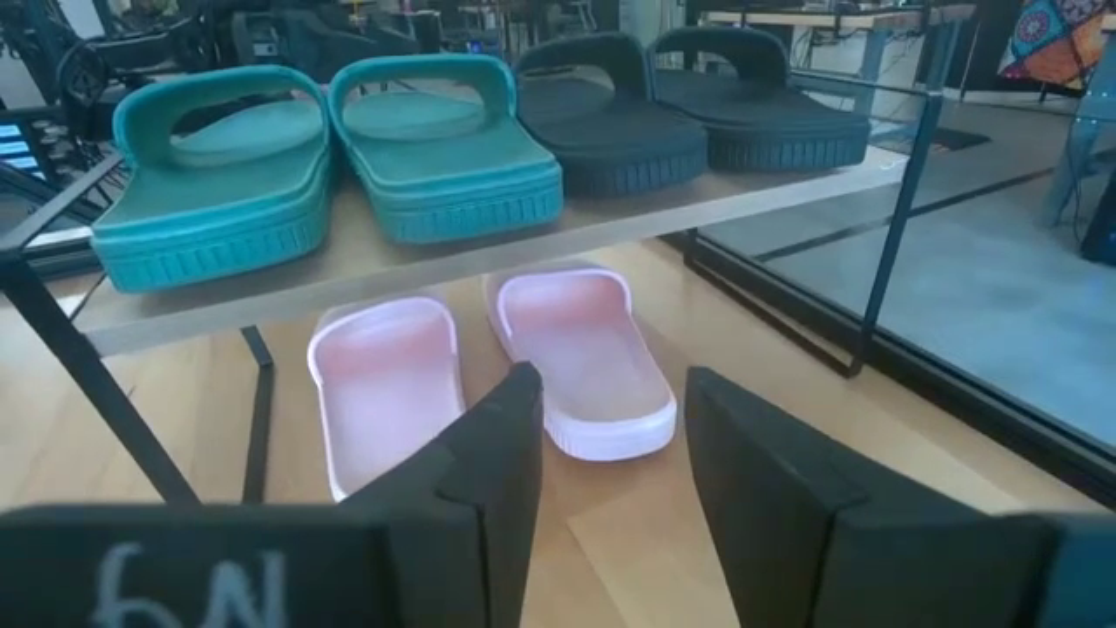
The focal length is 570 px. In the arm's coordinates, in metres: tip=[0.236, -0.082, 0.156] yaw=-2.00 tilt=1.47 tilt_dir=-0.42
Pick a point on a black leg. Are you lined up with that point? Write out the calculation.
Black leg: at (265, 381)
Going straight down, the gripper lands: below the picture
Gap right in the picture ≈ -0.237 m
Gap up in the picture ≈ 0.258 m
Picture right, in the arm's axes = (cos(yaw), sin(yaw)) = (cos(-2.00), sin(-2.00)) = (-0.416, -0.909)
Picture up, in the arm's axes = (-sin(yaw), cos(yaw)) = (0.909, -0.416)
Move = gap right · picture right + gap up · picture up = -0.237 · (-0.416, -0.909) + 0.258 · (0.909, -0.416) = (0.333, 0.108) m
Target = tip + move = (0.236, -0.082) + (0.333, 0.108) = (0.569, 0.026) m
Length of the move = √(0.333² + 0.108²) = 0.350 m
Lined up (within 0.02 m)? 0.350 ≥ 0.02, so no
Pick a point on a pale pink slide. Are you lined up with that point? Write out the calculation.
Pale pink slide: at (560, 304)
Going straight down, the gripper lands: below the picture
Gap right in the picture ≈ -0.019 m
Gap up in the picture ≈ 0.316 m
Picture right, in the arm's axes = (cos(yaw), sin(yaw)) = (cos(-2.00), sin(-2.00)) = (-0.416, -0.909)
Picture up, in the arm's axes = (-sin(yaw), cos(yaw)) = (0.909, -0.416)
Move = gap right · picture right + gap up · picture up = -0.019 · (-0.416, -0.909) + 0.316 · (0.909, -0.416) = (0.295, -0.114) m
Target = tip + move = (0.236, -0.082) + (0.295, -0.114) = (0.531, -0.196) m
Length of the move = √(0.295² + (-0.114)²) = 0.316 m
Lined up (within 0.02 m)? 0.316 ≥ 0.02, so no
